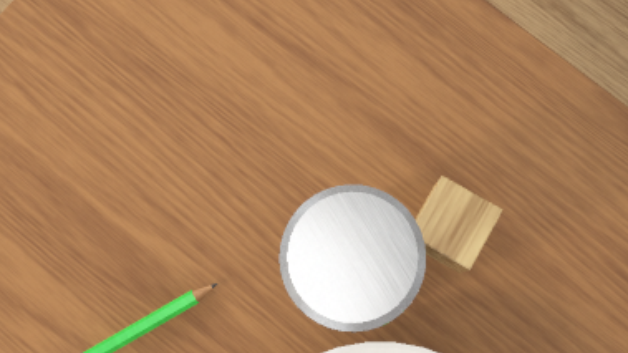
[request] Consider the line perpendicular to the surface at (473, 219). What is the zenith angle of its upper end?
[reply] 0 degrees
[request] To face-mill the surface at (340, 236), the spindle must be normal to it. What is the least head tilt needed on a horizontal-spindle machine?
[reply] 90 degrees
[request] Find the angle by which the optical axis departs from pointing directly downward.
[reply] 10 degrees
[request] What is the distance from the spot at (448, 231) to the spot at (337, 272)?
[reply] 10.7 cm
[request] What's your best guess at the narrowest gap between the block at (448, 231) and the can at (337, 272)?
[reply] 0.4 cm
